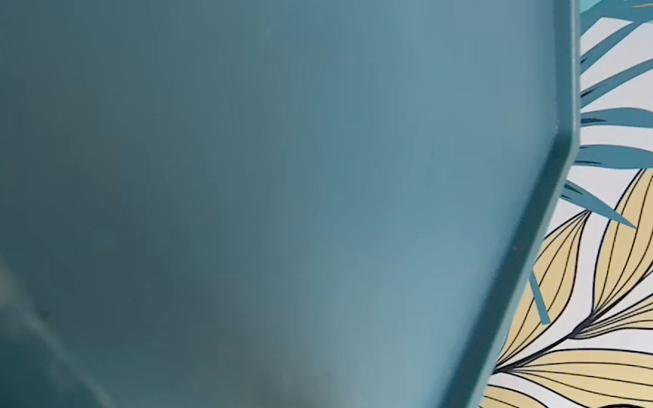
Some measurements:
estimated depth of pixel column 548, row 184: 0.22 m
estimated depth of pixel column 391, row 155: 0.11 m
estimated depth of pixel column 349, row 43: 0.09 m
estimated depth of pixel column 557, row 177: 0.22 m
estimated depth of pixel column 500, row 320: 0.18 m
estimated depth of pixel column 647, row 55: 0.68 m
